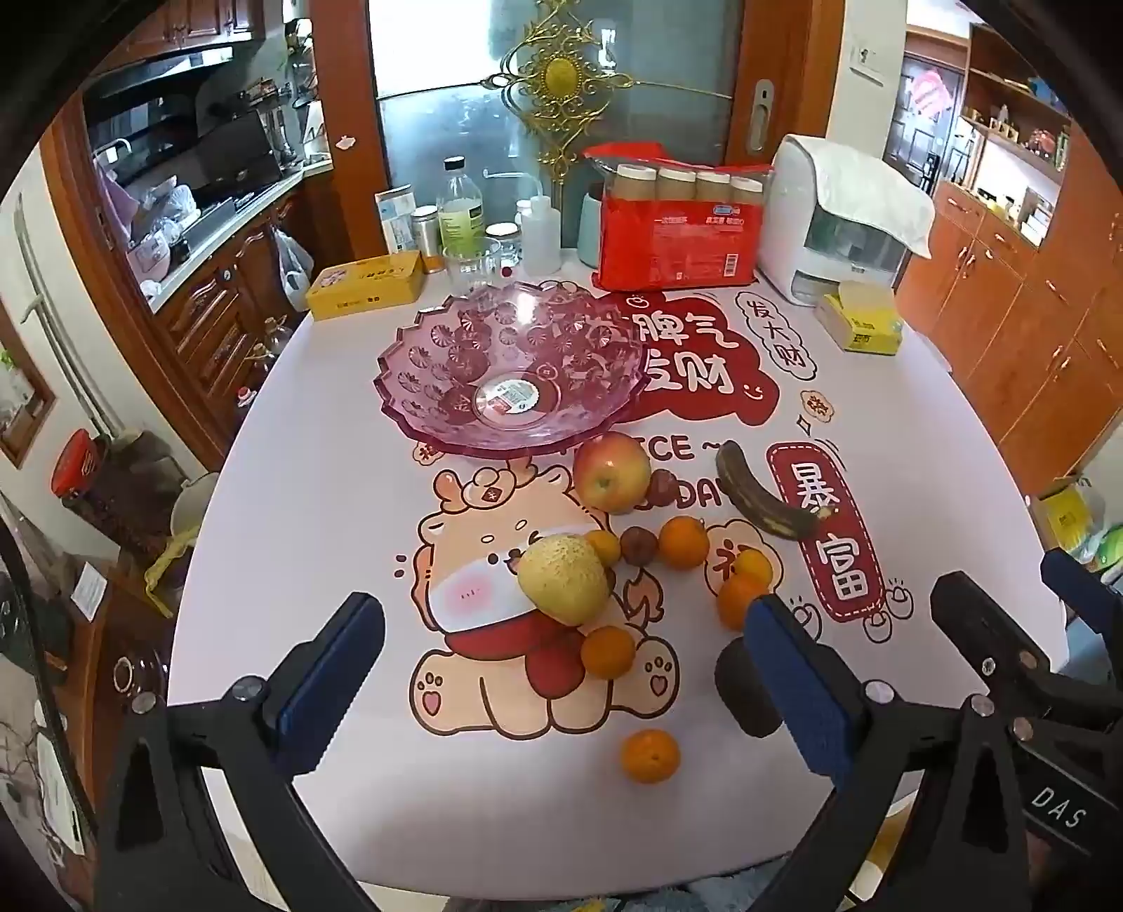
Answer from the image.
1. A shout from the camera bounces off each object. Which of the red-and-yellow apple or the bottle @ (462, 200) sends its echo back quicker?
the red-and-yellow apple
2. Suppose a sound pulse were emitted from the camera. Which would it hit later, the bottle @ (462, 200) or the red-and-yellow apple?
the bottle
